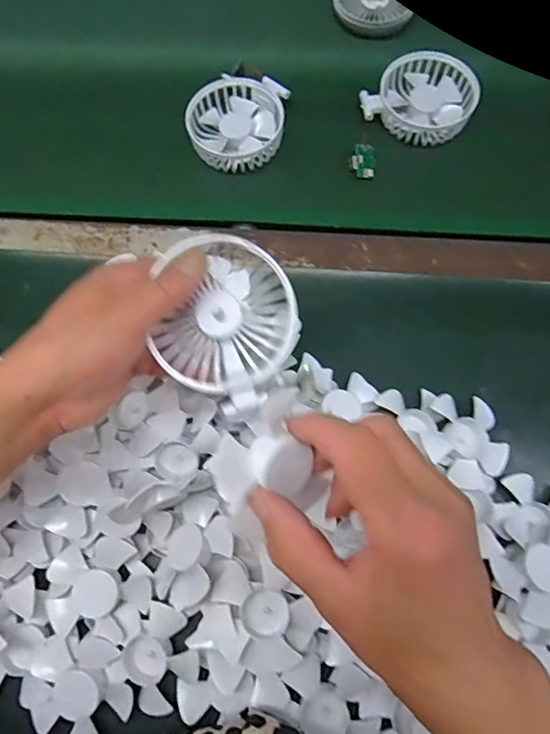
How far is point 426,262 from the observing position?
1.438 feet

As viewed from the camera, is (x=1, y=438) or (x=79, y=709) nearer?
(x=1, y=438)

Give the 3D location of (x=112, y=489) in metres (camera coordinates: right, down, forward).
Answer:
(-0.118, 0.089, 0.358)

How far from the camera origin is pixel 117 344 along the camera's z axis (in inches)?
10.18

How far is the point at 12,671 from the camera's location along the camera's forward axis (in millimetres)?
341

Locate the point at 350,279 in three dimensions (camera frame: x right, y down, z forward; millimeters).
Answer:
(66, -76, 433)

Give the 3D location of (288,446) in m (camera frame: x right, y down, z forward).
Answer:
(0.006, 0.036, 0.227)

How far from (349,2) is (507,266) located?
13.37 inches

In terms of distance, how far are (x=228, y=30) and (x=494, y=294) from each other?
0.494m

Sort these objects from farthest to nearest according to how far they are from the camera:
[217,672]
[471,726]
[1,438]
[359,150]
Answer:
[359,150] > [217,672] > [1,438] > [471,726]

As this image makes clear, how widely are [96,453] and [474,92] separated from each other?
465 mm

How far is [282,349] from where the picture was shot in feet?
0.993

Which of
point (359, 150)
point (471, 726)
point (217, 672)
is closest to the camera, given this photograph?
point (471, 726)

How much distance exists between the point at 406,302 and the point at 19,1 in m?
0.680

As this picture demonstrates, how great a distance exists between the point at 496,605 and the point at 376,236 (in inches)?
12.31

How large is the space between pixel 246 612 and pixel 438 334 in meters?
0.262

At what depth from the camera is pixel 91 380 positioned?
0.849ft

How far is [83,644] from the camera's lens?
1.126 feet

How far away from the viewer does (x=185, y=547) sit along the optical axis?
0.346 meters

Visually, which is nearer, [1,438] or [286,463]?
[286,463]

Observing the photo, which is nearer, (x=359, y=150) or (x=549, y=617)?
(x=549, y=617)

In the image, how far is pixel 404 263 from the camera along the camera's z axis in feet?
1.436

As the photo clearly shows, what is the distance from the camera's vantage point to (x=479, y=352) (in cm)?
40.8
